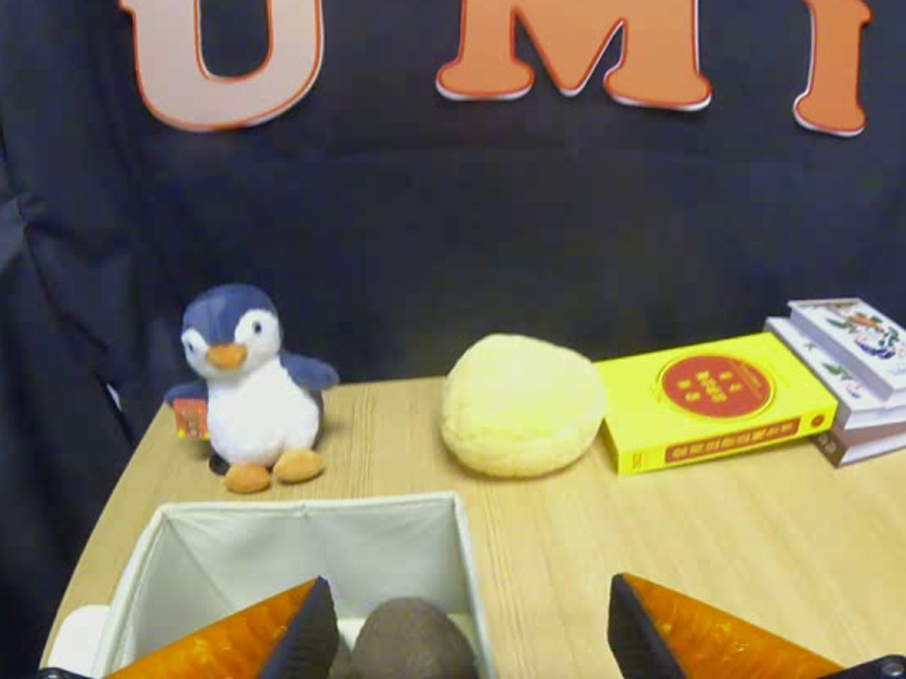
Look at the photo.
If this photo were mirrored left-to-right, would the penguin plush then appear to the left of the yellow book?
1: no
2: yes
1
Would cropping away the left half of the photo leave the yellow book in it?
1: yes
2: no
1
